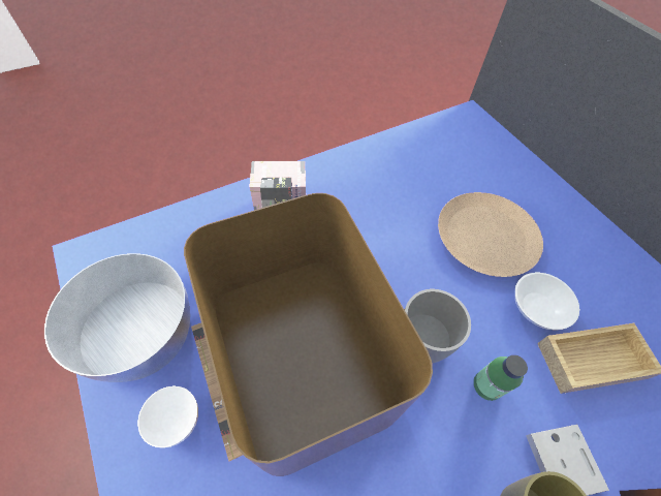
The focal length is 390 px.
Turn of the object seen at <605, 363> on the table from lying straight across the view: 9°
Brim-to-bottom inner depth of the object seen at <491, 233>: 1.7 cm
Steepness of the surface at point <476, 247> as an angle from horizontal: 0°
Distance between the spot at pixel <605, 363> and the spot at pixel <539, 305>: 13.3 cm
